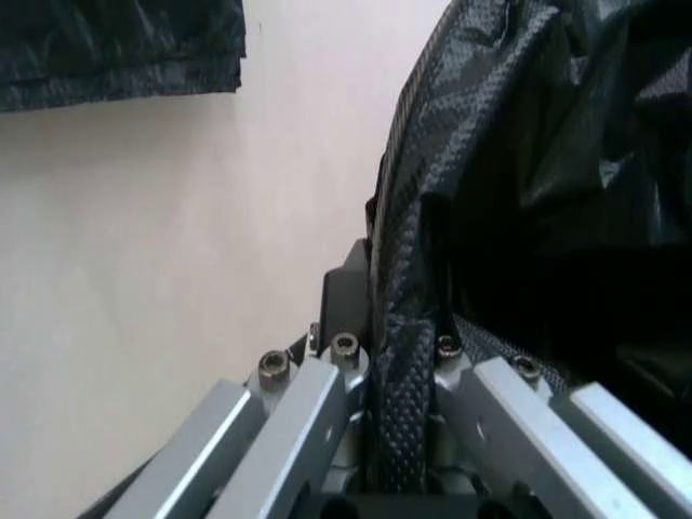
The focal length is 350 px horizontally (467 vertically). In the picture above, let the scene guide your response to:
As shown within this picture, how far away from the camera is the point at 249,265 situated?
0.527 meters

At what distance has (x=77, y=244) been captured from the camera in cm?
35.3

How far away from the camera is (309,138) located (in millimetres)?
548

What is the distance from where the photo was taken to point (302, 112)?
524mm

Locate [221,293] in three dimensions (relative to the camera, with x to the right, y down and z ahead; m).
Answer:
(-0.174, 0.034, 0.500)

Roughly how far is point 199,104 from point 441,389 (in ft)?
1.349

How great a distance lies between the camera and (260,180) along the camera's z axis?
50.2 centimetres

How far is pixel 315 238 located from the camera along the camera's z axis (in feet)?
2.030

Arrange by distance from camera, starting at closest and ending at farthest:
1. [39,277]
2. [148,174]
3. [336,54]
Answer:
[39,277] → [148,174] → [336,54]

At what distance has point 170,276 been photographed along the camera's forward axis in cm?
43.7

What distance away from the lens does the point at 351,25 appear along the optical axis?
0.549 m

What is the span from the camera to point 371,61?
604 millimetres

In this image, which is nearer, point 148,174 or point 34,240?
point 34,240

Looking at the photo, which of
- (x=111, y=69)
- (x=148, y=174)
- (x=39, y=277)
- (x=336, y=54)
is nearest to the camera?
(x=111, y=69)

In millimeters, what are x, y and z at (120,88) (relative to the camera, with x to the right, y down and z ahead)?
(-194, -113, 302)

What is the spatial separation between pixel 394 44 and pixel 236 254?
402mm

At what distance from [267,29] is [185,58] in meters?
0.151

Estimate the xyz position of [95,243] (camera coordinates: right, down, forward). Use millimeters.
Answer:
(-261, -14, 366)

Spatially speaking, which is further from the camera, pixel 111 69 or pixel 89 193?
pixel 89 193

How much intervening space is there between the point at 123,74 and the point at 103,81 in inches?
0.66

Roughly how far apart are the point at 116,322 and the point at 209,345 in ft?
0.430

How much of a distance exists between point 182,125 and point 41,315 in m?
0.203

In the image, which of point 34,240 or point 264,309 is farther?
point 264,309
